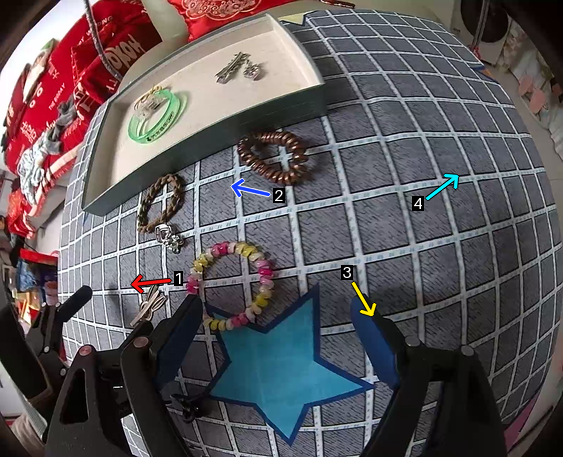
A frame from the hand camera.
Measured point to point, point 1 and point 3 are 8 inches apart.
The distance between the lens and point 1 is 7 inches.
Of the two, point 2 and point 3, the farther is point 2.
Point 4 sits 5 inches from the camera.
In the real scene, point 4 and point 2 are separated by 7 inches, point to point.
